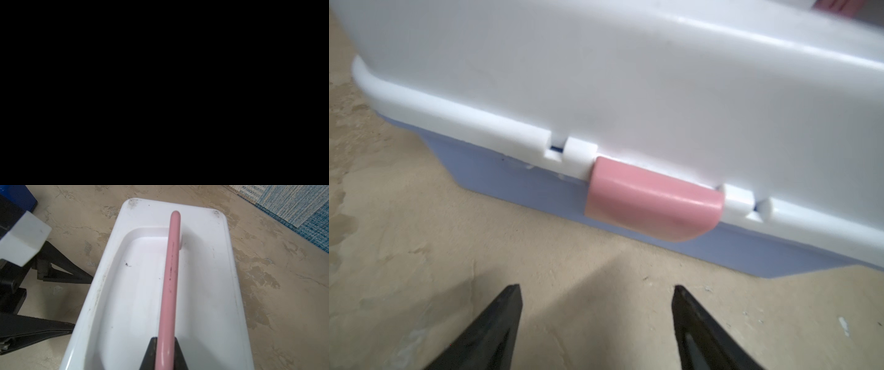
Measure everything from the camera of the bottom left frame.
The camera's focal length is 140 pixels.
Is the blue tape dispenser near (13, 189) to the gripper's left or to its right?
From what I can see, left.
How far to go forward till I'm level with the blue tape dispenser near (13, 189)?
About 27.1 cm, forward only.
